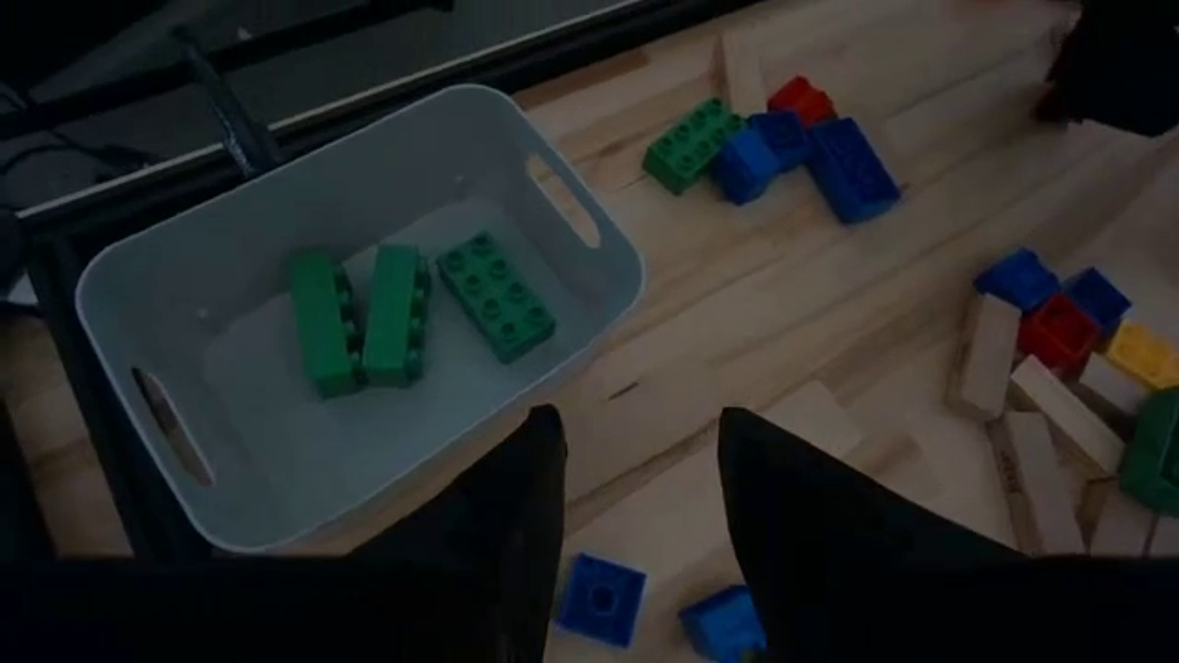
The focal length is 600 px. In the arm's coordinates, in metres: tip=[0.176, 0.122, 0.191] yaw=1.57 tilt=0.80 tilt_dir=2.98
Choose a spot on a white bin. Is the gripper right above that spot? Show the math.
White bin: at (573, 323)
Spot straight below the gripper: (549, 547)
Offset right in the image ≈ 0.008 m
Offset up in the image ≈ 0.116 m
Image right, in the arm's axes = (cos(yaw), sin(yaw)) = (cos(1.57), sin(1.57)) = (0.001, 1.000)
Image up, in the arm's axes = (-sin(yaw), cos(yaw)) = (-1.000, 0.001)
Move = offset right · image right + offset up · image up = 0.008 · (0.001, 1.000) + 0.116 · (-1.000, 0.001) = (-0.116, 0.008) m
Target = tip + move = (0.176, 0.122) + (-0.116, 0.008) = (0.060, 0.130) m
Length of the move = √((-0.116)² + 0.008²) = 0.116 m
Lined up (within 0.02 m)? 0.116 ≥ 0.02, so no
